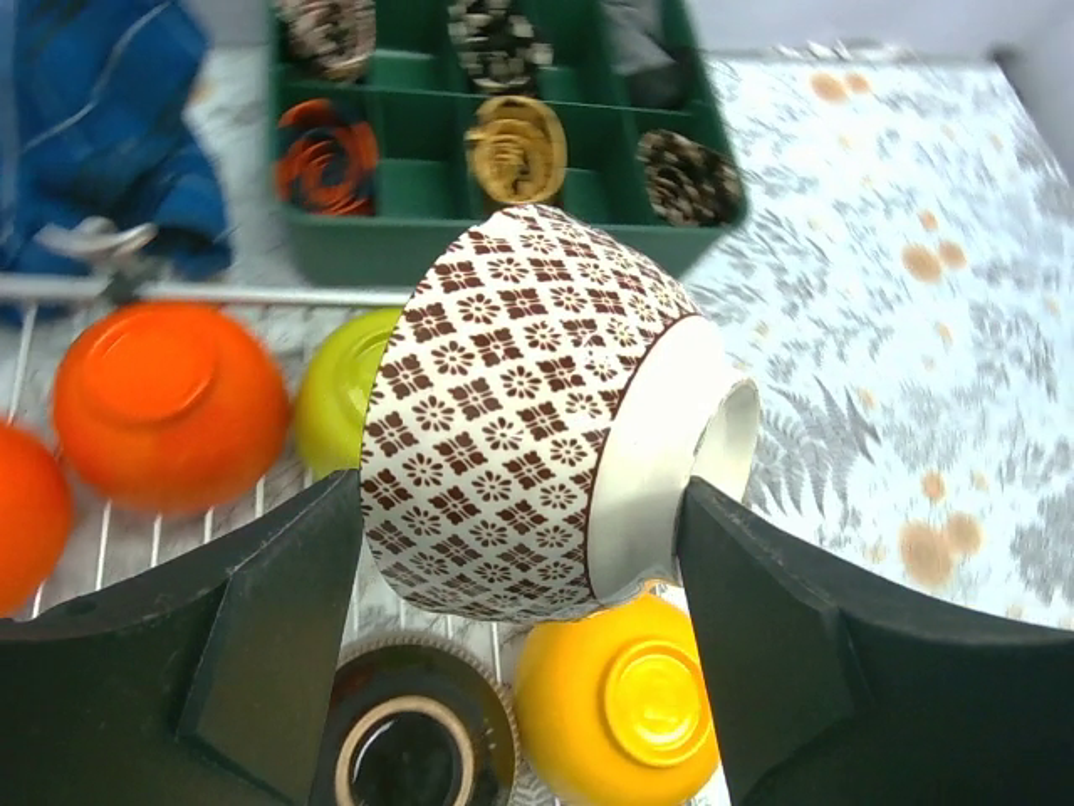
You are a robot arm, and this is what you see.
**Is the patterned bowl at (554, 395)'s width under 40 mm?**
no

**the depth at the orange bowl at (170, 398)?**
284 mm

**Measure how far the orange bowl at (170, 398) and the patterned bowl at (554, 395) are from each other.**
222 mm

